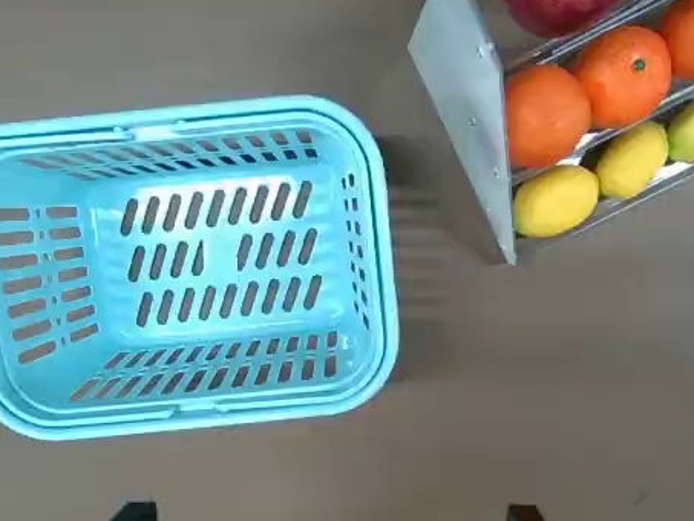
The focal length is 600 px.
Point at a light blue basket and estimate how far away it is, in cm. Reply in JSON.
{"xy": [169, 267], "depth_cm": 60.6}
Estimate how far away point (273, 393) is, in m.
0.465
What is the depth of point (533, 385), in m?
0.641
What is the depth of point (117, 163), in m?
0.505
